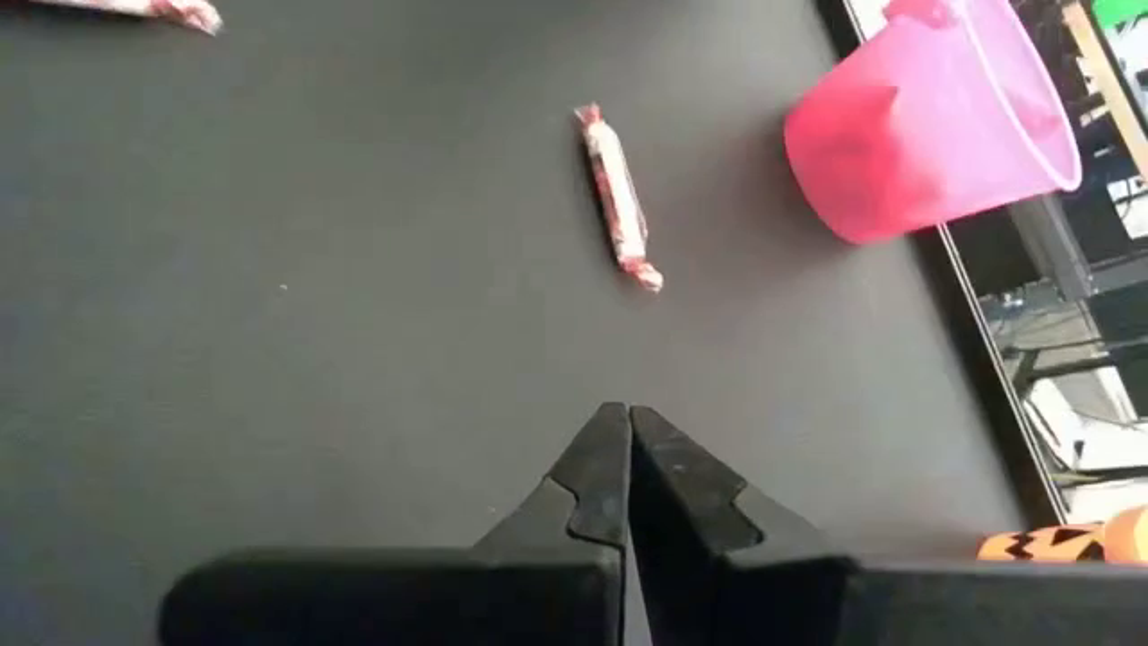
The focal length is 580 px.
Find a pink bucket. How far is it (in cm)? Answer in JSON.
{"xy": [930, 140], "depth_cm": 31.0}
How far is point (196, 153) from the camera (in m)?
0.165
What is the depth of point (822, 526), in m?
0.285
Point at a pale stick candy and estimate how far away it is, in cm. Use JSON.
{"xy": [603, 144], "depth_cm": 25.7}
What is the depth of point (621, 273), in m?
0.254
